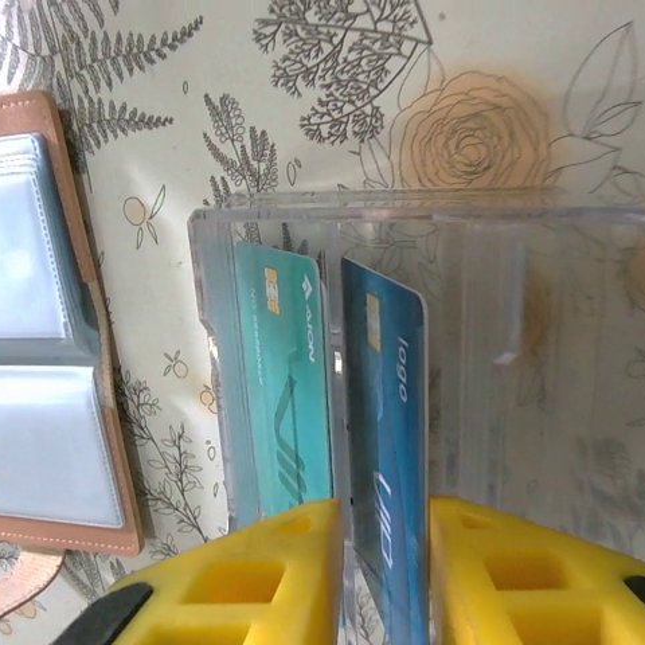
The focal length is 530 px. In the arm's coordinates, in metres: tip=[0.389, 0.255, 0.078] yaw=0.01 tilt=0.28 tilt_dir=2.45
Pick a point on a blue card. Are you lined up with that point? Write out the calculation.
Blue card: pixel (395, 430)
Going straight down, the gripper lands at: (389, 511)
Offset right in the picture: about 0.001 m
Offset up in the picture: about 0.017 m
Picture right, in the arm's axes = (cos(yaw), sin(yaw)) = (cos(0.01), sin(0.01)) = (1.000, 0.010)
Picture up, in the arm's axes = (-sin(yaw), cos(yaw)) = (-0.010, 1.000)
Move = offset right * picture right + offset up * picture up = 0.001 * (1.000, 0.010) + 0.017 * (-0.010, 1.000) = (0.001, 0.017) m
New position = tip + move = (0.389, 0.255) + (0.001, 0.017) = (0.390, 0.272) m
Length of the move = sqrt(0.001^2 + 0.017^2) = 0.017 m
Lined up (within 0.02 m)? 0.017 < 0.02, so yes
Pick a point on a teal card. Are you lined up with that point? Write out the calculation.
Teal card: pixel (281, 390)
Going straight down, the gripper lands at: (389, 511)
Offset right in the picture: about -0.030 m
Offset up in the picture: about 0.012 m
Picture right, in the arm's axes = (cos(yaw), sin(yaw)) = (cos(0.01), sin(0.01)) = (1.000, 0.010)
Picture up, in the arm's axes = (-sin(yaw), cos(yaw)) = (-0.010, 1.000)
Move = offset right * picture right + offset up * picture up = -0.030 * (1.000, 0.010) + 0.012 * (-0.010, 1.000) = (-0.030, 0.012) m
New position = tip + move = (0.389, 0.255) + (-0.030, 0.012) = (0.359, 0.267) m
Length of the move = sqrt((-0.030)^2 + 0.012^2) = 0.032 m
Lined up (within 0.02 m)? 0.032 >= 0.02, so no
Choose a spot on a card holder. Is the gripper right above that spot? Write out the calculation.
Card holder: pixel (12, 336)
Going straight down, the gripper lands at: (389, 511)
Offset right in the picture: about -0.137 m
Offset up in the picture: about 0.011 m
Picture right, in the arm's axes = (cos(yaw), sin(yaw)) = (cos(0.01), sin(0.01)) = (1.000, 0.010)
Picture up, in the arm's axes = (-sin(yaw), cos(yaw)) = (-0.010, 1.000)
Move = offset right * picture right + offset up * picture up = -0.137 * (1.000, 0.010) + 0.011 * (-0.010, 1.000) = (-0.137, 0.010) m
New position = tip + move = (0.389, 0.255) + (-0.137, 0.010) = (0.252, 0.265) m
Length of the move = sqrt((-0.137)^2 + 0.010^2) = 0.137 m
Lined up (within 0.02 m)? 0.137 >= 0.02, so no
